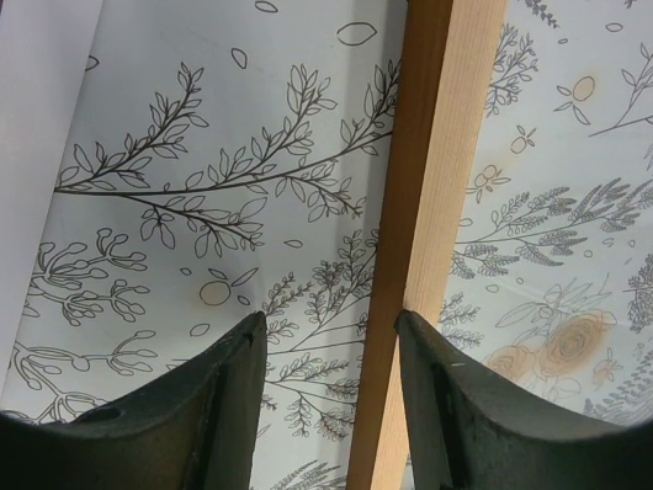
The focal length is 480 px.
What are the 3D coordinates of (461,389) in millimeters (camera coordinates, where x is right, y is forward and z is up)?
(24, 84, -26)

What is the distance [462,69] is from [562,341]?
0.523 feet

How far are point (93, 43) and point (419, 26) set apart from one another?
2.97 inches

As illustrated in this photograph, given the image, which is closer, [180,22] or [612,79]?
[180,22]

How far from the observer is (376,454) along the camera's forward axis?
0.592ft

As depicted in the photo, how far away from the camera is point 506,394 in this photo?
84 millimetres

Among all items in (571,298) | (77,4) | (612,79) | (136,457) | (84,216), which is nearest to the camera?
(136,457)

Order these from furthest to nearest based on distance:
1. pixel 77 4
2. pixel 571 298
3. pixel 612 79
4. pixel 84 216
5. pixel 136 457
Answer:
pixel 571 298
pixel 612 79
pixel 84 216
pixel 77 4
pixel 136 457

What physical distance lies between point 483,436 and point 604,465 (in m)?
0.024

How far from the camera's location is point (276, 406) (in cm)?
17.7

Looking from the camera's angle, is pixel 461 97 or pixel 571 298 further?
pixel 571 298

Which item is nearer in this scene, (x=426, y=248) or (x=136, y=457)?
(x=136, y=457)

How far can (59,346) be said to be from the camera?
0.135 m

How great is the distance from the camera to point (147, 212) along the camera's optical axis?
4.96 inches

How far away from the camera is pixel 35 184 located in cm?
11.0

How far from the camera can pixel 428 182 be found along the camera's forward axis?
0.129 metres

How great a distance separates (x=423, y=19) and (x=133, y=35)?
67 millimetres

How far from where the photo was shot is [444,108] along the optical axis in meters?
0.120

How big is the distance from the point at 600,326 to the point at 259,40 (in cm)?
20.6

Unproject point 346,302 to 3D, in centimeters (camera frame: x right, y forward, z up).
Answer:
(0.7, 16.5, -2.0)

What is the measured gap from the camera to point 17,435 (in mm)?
39

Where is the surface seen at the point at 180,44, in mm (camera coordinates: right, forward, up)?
(-33, 111, 45)

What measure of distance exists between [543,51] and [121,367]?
15.9 centimetres
